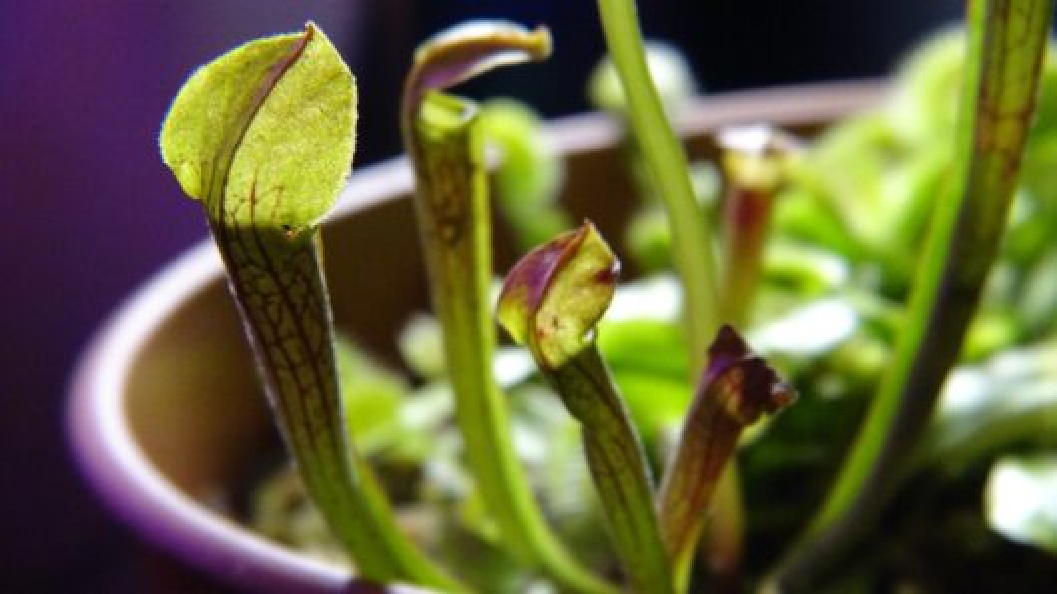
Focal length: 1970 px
> Let me know the depth of the spot at x=605, y=282. I need it in mm.
194 millimetres
> Quick one: depth of the green leaf near x=266, y=132, in mm?
188 millimetres
> How distant is the spot at x=250, y=236 from the green leaf near x=266, y=132, in mm?
13 millimetres
